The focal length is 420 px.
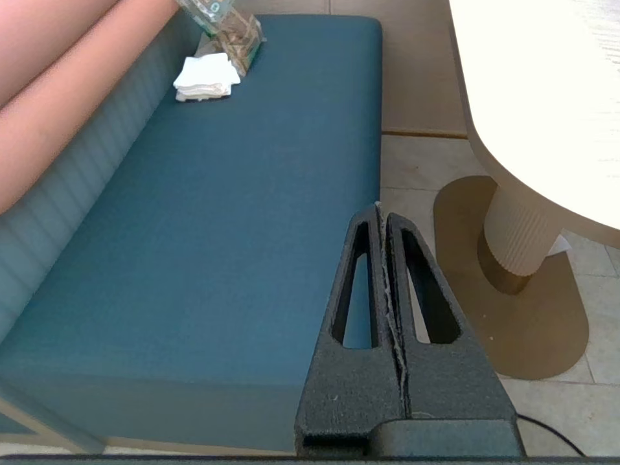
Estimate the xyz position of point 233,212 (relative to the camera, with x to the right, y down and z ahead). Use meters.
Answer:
(-0.133, -0.037, 0.765)

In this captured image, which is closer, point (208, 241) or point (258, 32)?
point (208, 241)

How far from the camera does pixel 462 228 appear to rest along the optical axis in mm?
1265

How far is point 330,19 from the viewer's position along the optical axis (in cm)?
129.8

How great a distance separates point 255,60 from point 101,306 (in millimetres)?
770

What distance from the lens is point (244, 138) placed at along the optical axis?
911 millimetres

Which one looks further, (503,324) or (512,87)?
(503,324)

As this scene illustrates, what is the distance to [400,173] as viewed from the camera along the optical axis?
1.50 meters

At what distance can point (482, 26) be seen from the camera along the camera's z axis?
0.57 metres

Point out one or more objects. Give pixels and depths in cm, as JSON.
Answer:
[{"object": "bench seat", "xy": [216, 214], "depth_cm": 76.2}]

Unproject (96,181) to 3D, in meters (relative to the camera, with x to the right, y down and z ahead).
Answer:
(-0.393, -0.096, 0.812)

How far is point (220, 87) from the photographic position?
1.01m

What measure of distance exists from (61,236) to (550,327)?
109.5 centimetres

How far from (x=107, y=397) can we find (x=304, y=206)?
437mm

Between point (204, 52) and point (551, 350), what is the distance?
1.15 meters

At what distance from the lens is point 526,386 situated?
964mm

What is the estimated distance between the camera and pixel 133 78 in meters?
0.90

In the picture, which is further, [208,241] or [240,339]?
[208,241]
